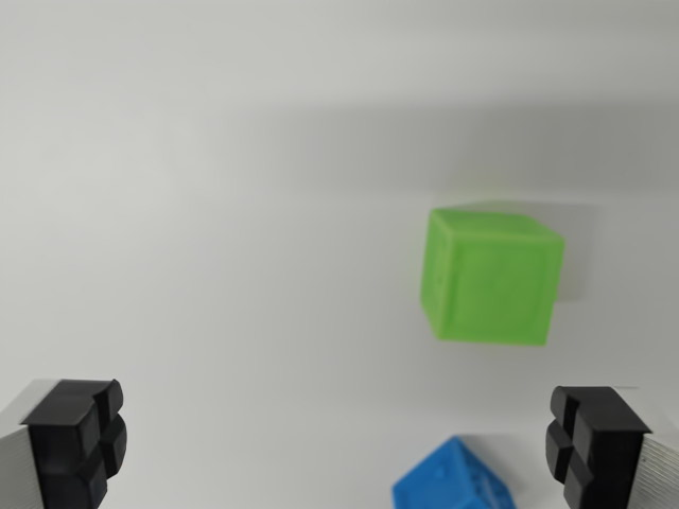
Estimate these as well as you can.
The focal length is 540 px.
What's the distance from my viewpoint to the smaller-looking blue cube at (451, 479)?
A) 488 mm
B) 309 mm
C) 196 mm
B
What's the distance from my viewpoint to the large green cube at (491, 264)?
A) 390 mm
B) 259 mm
B
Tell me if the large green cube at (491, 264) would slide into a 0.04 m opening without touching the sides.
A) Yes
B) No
B
